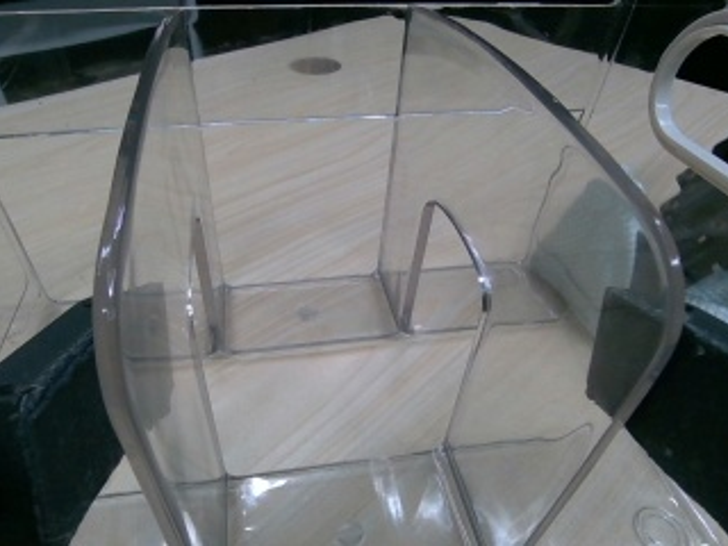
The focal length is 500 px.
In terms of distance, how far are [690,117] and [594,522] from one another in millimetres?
366

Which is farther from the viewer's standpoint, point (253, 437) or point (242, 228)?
point (242, 228)

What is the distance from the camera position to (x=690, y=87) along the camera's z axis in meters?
0.453

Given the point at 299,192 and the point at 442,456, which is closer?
the point at 442,456

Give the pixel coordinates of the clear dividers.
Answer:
(447, 274)

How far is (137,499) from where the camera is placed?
16.2 centimetres

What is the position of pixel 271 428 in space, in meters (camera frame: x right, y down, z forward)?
(-0.035, 0.059, 0.186)

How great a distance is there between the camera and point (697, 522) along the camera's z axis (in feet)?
0.562

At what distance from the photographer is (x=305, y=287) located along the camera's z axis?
0.800 ft

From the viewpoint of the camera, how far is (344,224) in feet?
0.933

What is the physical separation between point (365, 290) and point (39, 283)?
16.2cm

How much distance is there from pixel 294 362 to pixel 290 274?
0.056 metres

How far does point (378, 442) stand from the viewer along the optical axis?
185 mm

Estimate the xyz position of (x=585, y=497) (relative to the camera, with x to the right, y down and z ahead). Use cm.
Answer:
(7.6, 7.7, 17.5)

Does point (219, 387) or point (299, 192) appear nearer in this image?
point (219, 387)

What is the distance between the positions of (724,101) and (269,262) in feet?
1.374

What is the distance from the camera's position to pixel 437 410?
0.197 metres

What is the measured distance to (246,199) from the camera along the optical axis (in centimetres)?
29.8
